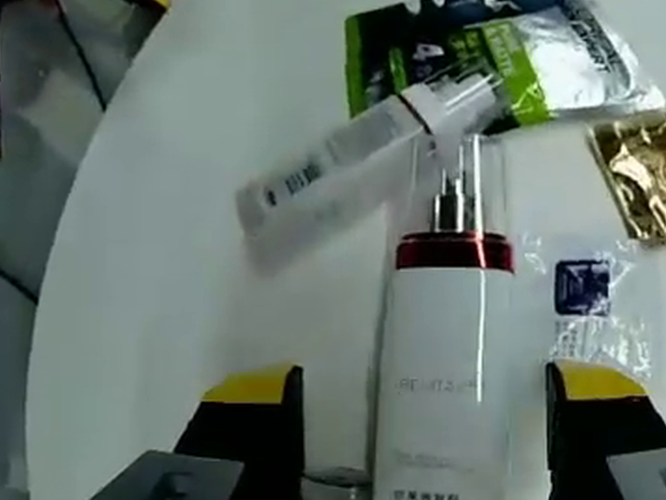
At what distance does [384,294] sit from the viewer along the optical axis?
0.155 m

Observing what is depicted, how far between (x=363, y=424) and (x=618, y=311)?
0.346ft

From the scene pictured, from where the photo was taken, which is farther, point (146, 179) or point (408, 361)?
point (146, 179)

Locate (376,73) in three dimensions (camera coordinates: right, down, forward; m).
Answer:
(0.021, -0.094, 0.195)

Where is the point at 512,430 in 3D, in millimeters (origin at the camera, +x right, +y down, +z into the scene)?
(60, 67, 121)

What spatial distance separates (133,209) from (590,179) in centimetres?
25.2

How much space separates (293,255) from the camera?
0.176 m

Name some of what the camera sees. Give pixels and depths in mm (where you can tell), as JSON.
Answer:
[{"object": "white pump bottle", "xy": [439, 435], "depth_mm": 96}, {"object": "small clear sachet", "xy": [588, 289]}, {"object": "white tube", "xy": [335, 166], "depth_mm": 149}, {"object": "green-and-black sachet", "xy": [486, 43], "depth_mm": 176}, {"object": "gold sachet", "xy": [663, 177], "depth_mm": 123}]

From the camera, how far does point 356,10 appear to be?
22.6 centimetres

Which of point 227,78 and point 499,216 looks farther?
point 227,78

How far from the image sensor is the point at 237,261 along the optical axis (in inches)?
7.28

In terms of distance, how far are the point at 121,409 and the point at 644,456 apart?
0.729ft

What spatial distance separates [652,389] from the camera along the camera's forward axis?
0.341ft

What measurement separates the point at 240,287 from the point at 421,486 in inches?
4.62

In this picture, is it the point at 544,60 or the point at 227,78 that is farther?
the point at 227,78

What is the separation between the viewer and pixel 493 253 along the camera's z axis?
0.359 feet

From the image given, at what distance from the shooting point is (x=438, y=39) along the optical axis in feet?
0.617

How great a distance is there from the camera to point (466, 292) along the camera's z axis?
4.17 inches
